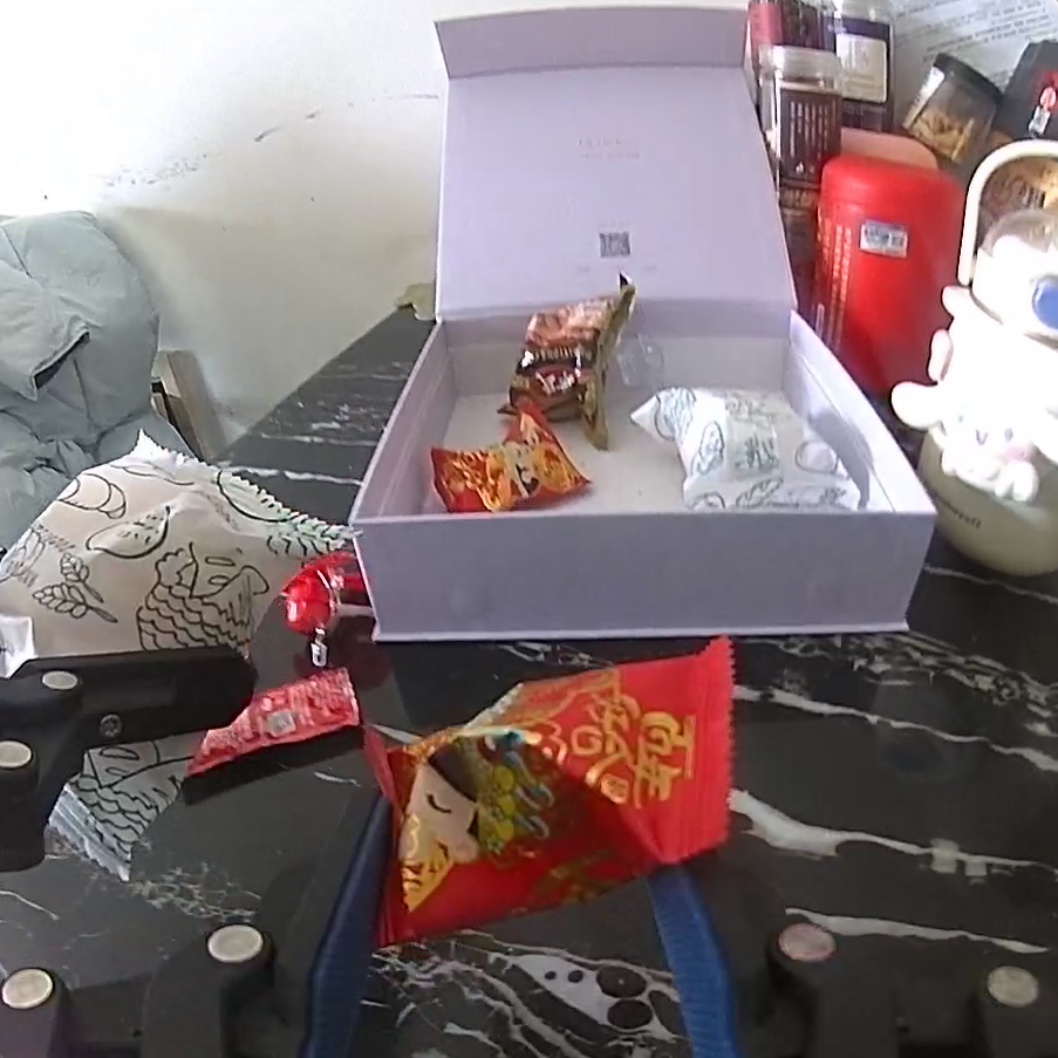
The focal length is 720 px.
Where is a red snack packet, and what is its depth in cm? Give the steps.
Pixel: (584, 782)
Edge pixels: (398, 829), (729, 749)
Size in pixels = √((729 − 398)² + (829 − 749)²) = 341 px
Physical size ≈ 5.4 cm
Distance = focal length × physical size ÷ size in pixels = 720 × 5.4 ÷ 341 = 11.4 cm
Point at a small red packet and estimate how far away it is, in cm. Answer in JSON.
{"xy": [311, 708], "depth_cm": 26.5}
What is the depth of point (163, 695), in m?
0.129
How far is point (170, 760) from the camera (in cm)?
14.1
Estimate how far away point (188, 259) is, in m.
0.781
